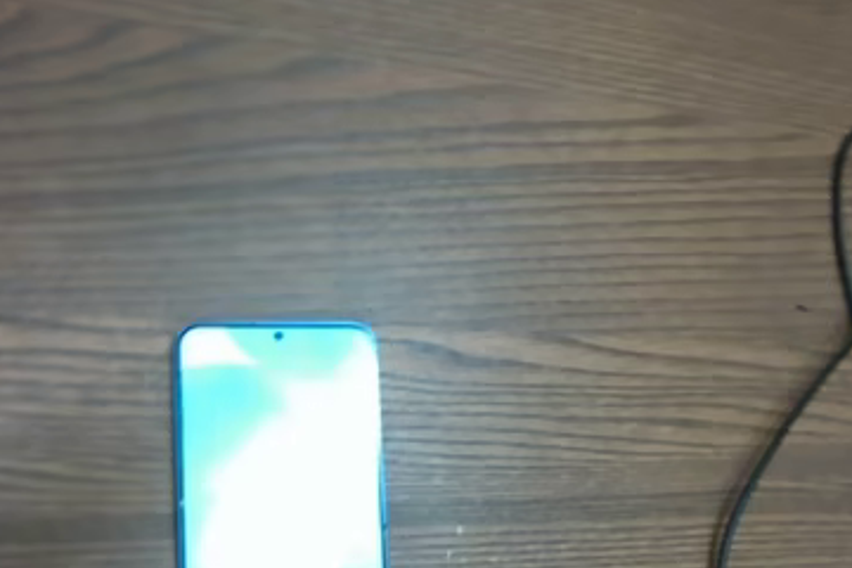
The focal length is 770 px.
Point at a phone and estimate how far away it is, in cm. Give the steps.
Location: (278, 379)
Edges: (181, 544), (384, 537)
Apparent size = √((384 - 181)² + (544 - 537)²) = 203 px
True size ≈ 7.4 cm
Distance = focal length × true size / apparent size = 770 × 7.4 / 203 = 28.1 cm
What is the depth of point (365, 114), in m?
0.334
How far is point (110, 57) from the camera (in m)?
0.299
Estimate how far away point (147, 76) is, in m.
0.303
